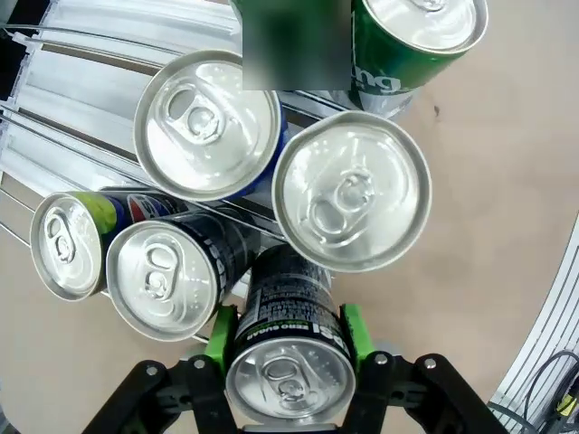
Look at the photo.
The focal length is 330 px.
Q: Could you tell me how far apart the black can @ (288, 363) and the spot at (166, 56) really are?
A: My estimate is 24.3 cm.
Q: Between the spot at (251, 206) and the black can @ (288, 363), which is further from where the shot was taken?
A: Probably the spot at (251, 206).
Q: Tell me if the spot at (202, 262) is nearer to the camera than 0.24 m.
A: Yes.
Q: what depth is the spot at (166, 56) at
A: It's about 23.0 cm away.
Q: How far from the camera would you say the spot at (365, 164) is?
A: Roughly 10.0 cm.
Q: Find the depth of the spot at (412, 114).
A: 23.3 cm.
